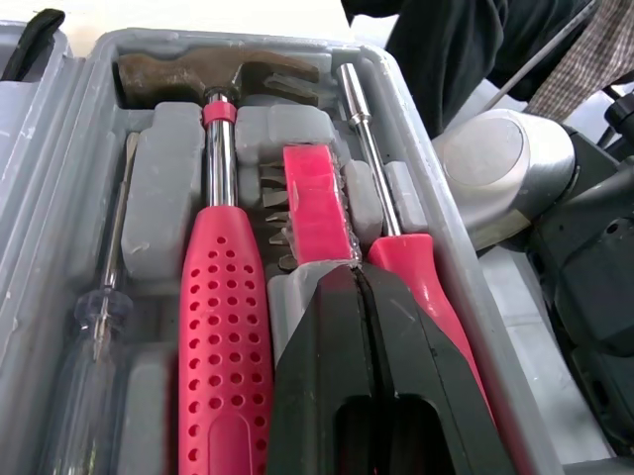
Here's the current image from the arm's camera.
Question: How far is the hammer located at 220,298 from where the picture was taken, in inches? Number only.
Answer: 3.7

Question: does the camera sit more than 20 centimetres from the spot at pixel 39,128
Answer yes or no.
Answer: no

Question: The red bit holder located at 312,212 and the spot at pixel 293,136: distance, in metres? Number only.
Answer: 0.033

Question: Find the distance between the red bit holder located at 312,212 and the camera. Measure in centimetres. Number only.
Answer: 11.5

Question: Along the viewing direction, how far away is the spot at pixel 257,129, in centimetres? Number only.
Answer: 13.2

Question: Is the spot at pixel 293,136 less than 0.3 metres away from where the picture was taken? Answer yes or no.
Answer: yes

